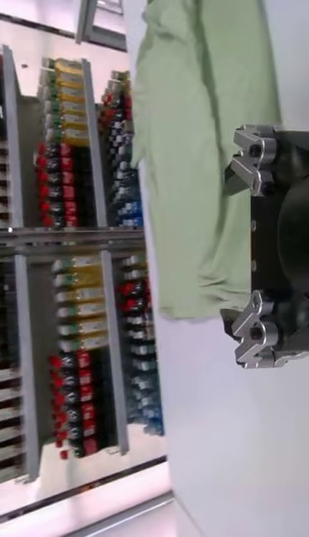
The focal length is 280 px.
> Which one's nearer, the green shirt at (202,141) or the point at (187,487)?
the green shirt at (202,141)
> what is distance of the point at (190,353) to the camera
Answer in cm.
roughly 45.6 cm
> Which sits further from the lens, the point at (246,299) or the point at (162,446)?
the point at (162,446)
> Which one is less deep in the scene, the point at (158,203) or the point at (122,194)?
the point at (158,203)
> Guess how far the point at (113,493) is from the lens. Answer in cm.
roughly 171.8 cm
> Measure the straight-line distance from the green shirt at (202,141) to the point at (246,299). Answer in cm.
roughly 22.8 cm
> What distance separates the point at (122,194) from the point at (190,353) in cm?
roughly 106.9 cm
